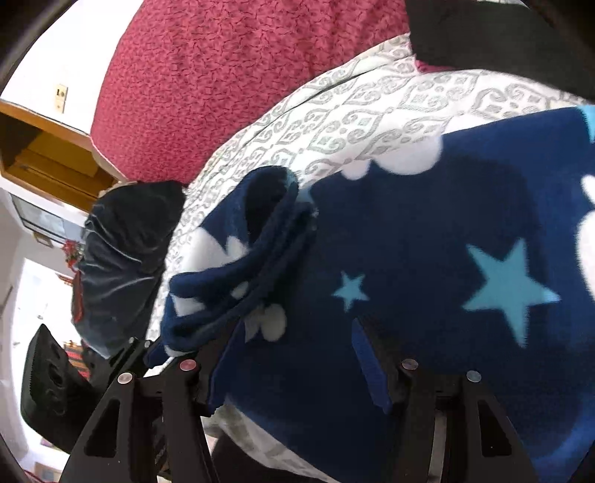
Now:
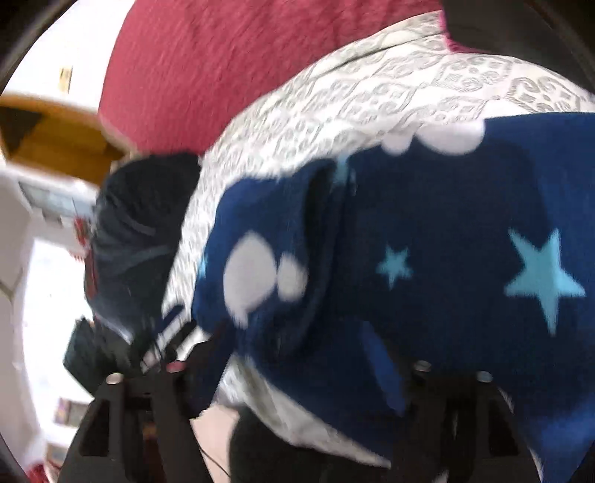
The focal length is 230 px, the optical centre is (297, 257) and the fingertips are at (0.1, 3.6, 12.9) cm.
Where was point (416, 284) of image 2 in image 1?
[372, 305]
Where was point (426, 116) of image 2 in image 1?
[392, 139]
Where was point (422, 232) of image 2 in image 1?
[374, 253]
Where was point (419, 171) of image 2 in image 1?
[378, 194]
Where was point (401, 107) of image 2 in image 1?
[368, 133]
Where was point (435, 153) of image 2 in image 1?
[393, 174]
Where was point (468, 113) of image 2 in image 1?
[432, 132]
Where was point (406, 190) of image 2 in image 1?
[361, 214]
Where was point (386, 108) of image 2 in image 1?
[355, 135]
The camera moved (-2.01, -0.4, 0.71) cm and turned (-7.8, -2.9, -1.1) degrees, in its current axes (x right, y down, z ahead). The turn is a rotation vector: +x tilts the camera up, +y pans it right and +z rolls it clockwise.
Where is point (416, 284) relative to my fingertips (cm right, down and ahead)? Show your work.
Same point in image 1: (372, 305)
Lens distortion: too large to triangulate
Depth ≈ 12.3 cm
Right of the camera ≈ 7.1 cm
Down from the camera ≈ 1.6 cm
Offset = (right, down, depth) - fingertips = (7.1, 1.6, 12.3) - (0.1, 3.6, 12.9) = (7.0, -2.0, -0.6) cm
Between the fingers? no
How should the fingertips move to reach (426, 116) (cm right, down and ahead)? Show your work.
Same point in image 1: (392, 139)
Lens distortion: too large to triangulate
Depth ≈ 17.6 cm
Right of the camera ≈ 13.4 cm
Down from the camera ≈ -14.7 cm
Offset = (right, down, depth) - fingertips = (13.4, -14.7, 17.6) - (0.1, 3.6, 12.9) = (13.3, -18.3, 4.7) cm
Between the fingers? no
